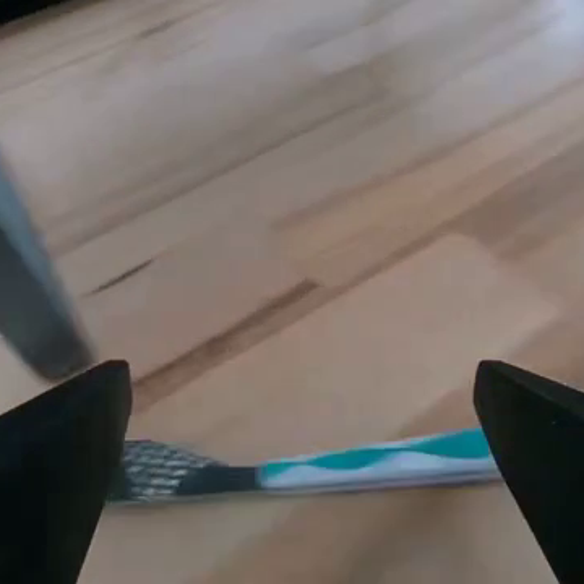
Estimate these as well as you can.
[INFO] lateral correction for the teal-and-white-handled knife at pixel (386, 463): Right.
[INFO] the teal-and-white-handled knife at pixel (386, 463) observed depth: 12.7 cm.
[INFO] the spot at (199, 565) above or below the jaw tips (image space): Below.
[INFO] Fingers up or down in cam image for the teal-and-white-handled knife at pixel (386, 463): Down.
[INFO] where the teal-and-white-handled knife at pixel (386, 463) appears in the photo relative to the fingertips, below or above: Below.
